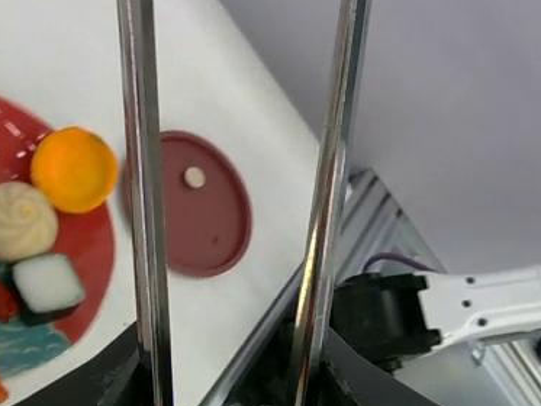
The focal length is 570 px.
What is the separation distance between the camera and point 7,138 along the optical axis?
1.371 ft

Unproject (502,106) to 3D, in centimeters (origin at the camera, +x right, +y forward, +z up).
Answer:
(26.5, 68.4, 10.9)

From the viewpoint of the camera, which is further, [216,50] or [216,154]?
[216,50]

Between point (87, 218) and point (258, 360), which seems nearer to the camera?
point (87, 218)

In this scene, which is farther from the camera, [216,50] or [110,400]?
[216,50]

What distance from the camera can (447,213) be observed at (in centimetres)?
79.4

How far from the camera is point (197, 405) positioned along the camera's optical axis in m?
0.47

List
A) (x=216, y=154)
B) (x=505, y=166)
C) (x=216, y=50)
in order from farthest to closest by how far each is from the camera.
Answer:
(x=505, y=166) > (x=216, y=50) > (x=216, y=154)

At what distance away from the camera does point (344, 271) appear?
0.68m

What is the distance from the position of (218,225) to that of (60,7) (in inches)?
9.86

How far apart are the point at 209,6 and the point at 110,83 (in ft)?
0.67

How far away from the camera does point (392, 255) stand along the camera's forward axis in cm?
73.2

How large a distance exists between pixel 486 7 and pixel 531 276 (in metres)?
0.30

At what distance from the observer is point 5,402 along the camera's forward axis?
0.36 metres

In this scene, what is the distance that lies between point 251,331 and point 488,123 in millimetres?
385

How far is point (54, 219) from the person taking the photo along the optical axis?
39.9cm

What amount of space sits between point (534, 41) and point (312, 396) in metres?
0.62

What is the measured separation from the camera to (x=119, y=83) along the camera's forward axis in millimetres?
540

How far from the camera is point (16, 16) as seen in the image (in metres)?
0.49

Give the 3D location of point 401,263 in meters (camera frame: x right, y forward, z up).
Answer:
(0.167, 0.743, -0.079)

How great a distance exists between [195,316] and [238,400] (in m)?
0.09

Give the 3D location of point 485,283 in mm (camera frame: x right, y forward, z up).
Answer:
(178, 483, -68)

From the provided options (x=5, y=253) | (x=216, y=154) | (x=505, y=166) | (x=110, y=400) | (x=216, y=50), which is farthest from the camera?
(x=505, y=166)
